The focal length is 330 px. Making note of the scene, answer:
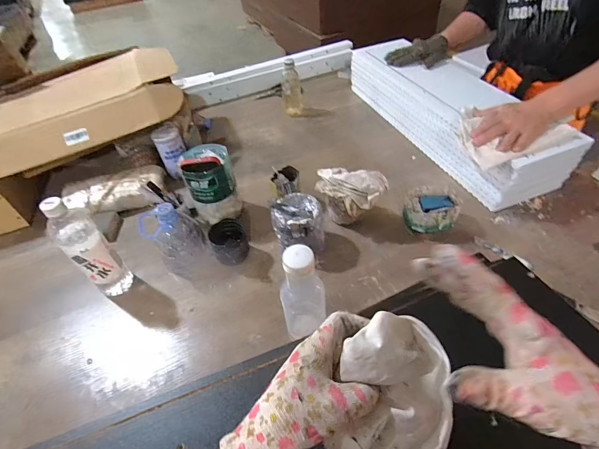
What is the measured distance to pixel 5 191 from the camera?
30.18 inches

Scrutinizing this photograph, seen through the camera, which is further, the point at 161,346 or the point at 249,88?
the point at 249,88

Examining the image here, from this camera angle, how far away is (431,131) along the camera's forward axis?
843 mm

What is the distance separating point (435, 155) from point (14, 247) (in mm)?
1057

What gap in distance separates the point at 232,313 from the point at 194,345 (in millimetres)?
82

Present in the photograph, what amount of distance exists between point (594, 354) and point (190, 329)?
1.994ft

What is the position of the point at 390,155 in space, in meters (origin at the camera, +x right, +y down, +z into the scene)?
(0.250, -0.191, 0.918)

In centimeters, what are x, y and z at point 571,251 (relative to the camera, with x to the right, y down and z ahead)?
(53.4, 5.3, 65.3)

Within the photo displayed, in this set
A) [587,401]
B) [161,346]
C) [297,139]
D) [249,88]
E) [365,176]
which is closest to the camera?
[587,401]

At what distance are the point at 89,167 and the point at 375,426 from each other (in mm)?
1044

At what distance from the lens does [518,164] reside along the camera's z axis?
635 mm

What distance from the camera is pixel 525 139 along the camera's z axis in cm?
66.6

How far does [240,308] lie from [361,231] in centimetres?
30.8

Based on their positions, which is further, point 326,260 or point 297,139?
point 297,139

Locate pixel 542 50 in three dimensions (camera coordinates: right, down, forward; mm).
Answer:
(601, -432, 822)

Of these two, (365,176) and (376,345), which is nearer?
(376,345)

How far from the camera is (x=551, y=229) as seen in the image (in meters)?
0.696

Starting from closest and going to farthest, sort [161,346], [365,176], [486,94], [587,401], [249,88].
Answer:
[587,401] < [161,346] < [365,176] < [486,94] < [249,88]

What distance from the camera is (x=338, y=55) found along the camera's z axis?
1249mm

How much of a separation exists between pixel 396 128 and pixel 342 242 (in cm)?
48.1

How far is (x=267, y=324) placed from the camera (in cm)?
59.1

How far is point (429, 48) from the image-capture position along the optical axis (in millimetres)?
951

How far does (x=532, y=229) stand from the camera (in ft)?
2.243
